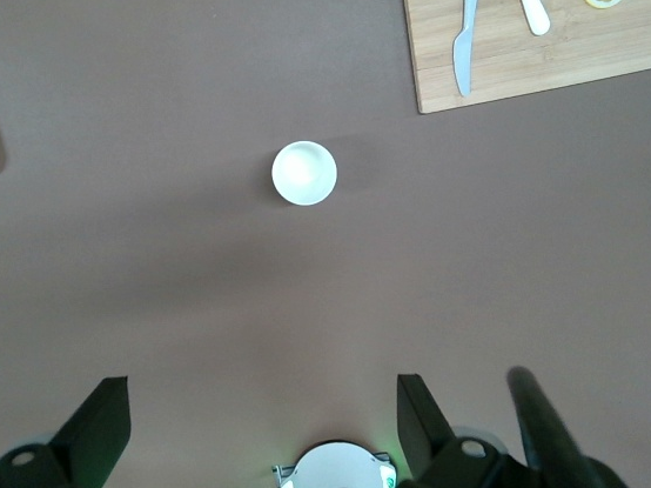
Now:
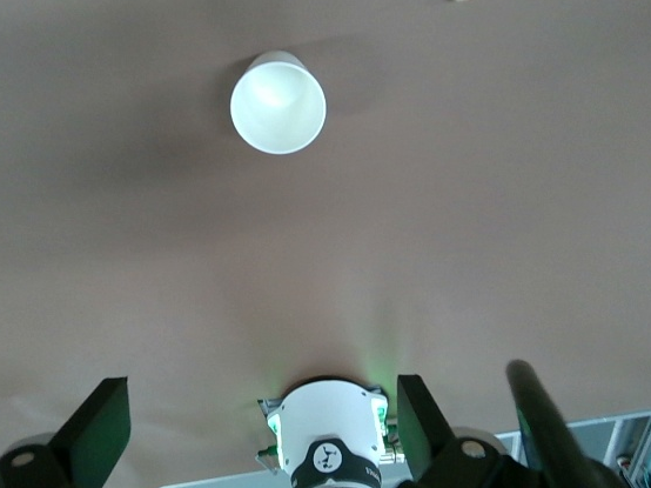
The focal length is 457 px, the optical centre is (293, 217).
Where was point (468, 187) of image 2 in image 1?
[448, 252]
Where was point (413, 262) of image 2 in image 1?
[409, 320]
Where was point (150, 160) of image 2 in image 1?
[205, 221]
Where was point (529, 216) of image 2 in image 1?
[501, 280]
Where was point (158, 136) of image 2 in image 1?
[213, 203]
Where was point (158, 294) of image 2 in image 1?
[194, 341]
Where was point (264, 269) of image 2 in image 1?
[285, 321]
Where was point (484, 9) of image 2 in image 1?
[443, 120]
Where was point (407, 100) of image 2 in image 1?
[395, 181]
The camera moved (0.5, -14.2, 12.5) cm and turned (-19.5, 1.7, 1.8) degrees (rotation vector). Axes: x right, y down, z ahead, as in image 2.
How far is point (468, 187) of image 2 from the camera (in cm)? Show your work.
In image 1: (448, 252)
Lens distortion: small
Without the rotation = (448, 252) rotated by (19.5, -1.7, -1.8) degrees = (437, 89)
Shift in y = 89 - 187 = -98 px
Pixels from centre = 89 - 217 = -128 px
Depth = (focal length * move down - pixels from centre * move ahead) / shift = (457 * (-14.2) - (-128) * 12.5) / (-98) = (-6489.4 - (-1600)) / (-98) = -4889.4 / (-98) = 49.9 cm
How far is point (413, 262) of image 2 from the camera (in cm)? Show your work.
In image 1: (409, 320)
Lens distortion: small
Without the rotation = (409, 320) rotated by (19.5, -1.7, -1.8) degrees = (393, 159)
Shift in y = 159 - 262 = -103 px
Pixels from centre = 159 - 217 = -58 px
Depth = (focal length * move down - pixels from centre * move ahead) / shift = (457 * (-14.2) - (-58) * 12.5) / (-103) = (-6489.4 - (-725)) / (-103) = -5764.4 / (-103) = 56.0 cm
